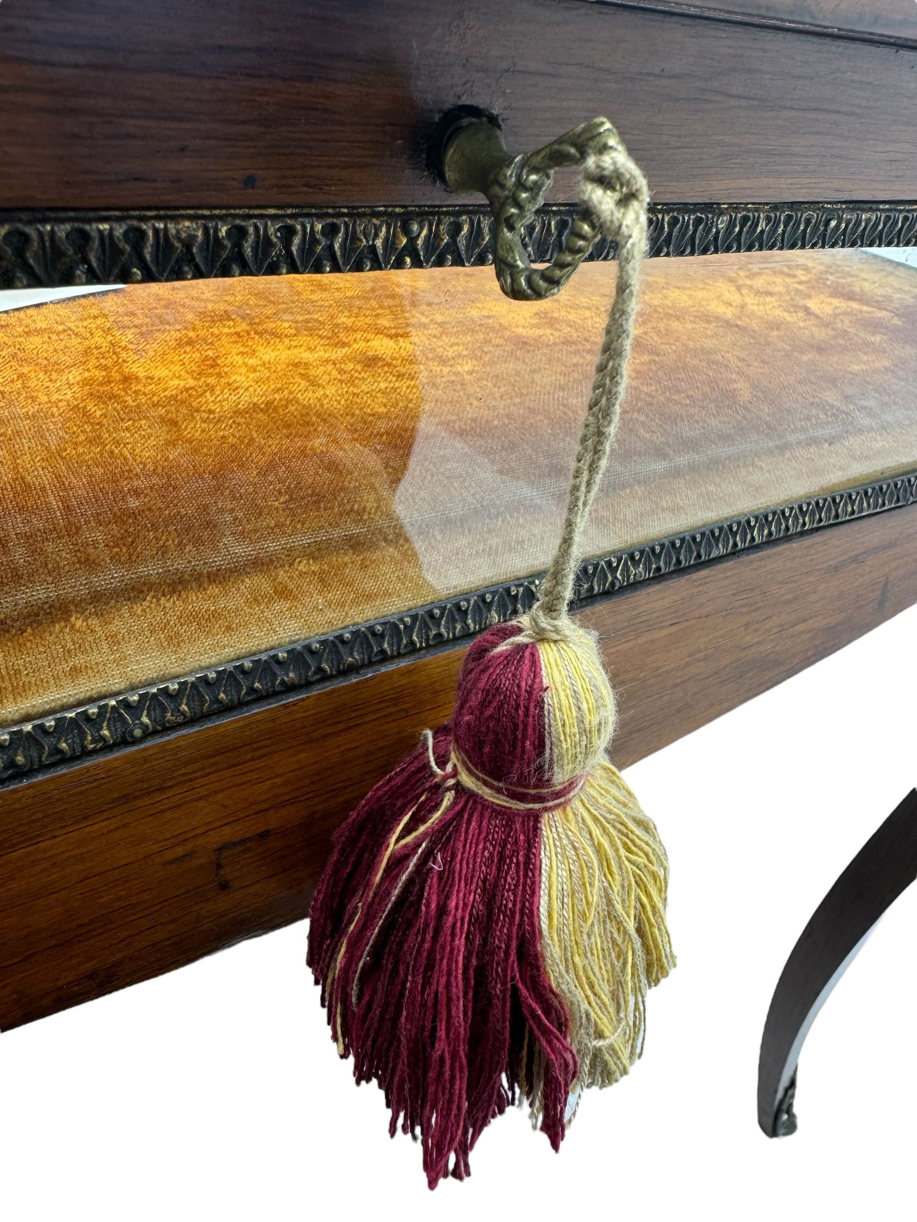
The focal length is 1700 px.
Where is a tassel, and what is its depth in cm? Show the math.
Location: (506, 848)
Edge pixels: (433, 1186), (624, 151)
Size in pixels = sqrt((624 - 433)^2 + (1186 - 151)^2) = 1052 px
Actual size: about 17.5 cm
Depth = focal length * actual size / size in pixels = 1700 * 17.5 / 1052 = 28.3 cm
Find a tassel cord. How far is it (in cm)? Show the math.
Location: (609, 383)
Edge pixels: (558, 636), (624, 148)
Size in pixels = sqrt((624 - 558)^2 + (636 - 148)^2) = 492 px
Actual size: about 7.1 cm
Depth = focal length * actual size / size in pixels = 1700 * 7.1 / 492 = 24.5 cm
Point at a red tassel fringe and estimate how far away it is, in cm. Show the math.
Location: (450, 929)
Edge pixels: (435, 1183), (484, 636)
Size in pixels = sqrt((484 - 435)^2 + (1183 - 636)^2) = 549 px
Actual size: about 9.2 cm
Depth = focal length * actual size / size in pixels = 1700 * 9.2 / 549 = 28.5 cm
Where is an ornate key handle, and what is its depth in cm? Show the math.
Location: (521, 192)
Edge pixels: (469, 107), (567, 278)
Size in pixels = sqrt((567 - 469)^2 + (278 - 107)^2) = 197 px
Actual size: about 2.9 cm
Depth = focal length * actual size / size in pixels = 1700 * 2.9 / 197 = 25.0 cm
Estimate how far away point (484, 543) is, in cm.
32.5
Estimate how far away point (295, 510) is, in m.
0.315
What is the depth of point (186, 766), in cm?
29.3
